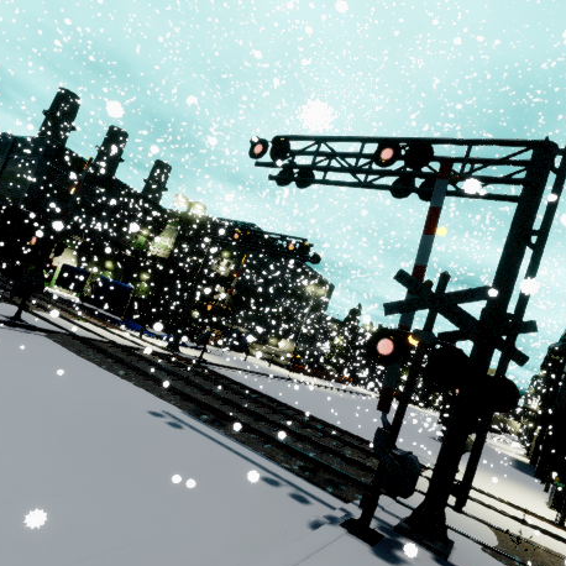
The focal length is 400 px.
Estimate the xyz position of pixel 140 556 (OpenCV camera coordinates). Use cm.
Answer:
(-176, 340, 469)

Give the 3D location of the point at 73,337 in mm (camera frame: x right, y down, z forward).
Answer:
(-9264, 2532, 17838)

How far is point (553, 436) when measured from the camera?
981 inches

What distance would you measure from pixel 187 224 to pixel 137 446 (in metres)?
47.9

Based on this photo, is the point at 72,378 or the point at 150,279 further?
the point at 150,279

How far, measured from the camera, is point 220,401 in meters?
15.5

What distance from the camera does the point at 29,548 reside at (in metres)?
4.29

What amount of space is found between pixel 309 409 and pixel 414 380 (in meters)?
15.8

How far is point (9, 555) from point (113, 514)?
1.51 m

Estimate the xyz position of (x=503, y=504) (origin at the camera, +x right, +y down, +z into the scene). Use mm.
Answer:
(7909, 7959, 13177)

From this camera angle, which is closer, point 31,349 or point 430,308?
point 430,308

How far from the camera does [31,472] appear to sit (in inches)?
231

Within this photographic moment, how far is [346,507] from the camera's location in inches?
332

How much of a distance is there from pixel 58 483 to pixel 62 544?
1.50 m

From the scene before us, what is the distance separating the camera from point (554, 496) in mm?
15430

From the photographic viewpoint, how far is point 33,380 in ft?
34.5

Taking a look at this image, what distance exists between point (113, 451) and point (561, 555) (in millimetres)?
11160

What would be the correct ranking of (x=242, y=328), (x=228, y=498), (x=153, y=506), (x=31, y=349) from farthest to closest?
(x=242, y=328) > (x=31, y=349) > (x=228, y=498) > (x=153, y=506)

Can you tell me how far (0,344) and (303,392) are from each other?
833 inches

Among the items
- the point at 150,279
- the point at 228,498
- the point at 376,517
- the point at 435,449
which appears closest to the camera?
the point at 228,498

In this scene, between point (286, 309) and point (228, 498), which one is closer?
point (228, 498)

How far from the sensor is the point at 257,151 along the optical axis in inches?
485

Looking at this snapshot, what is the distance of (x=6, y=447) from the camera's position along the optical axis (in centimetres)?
640
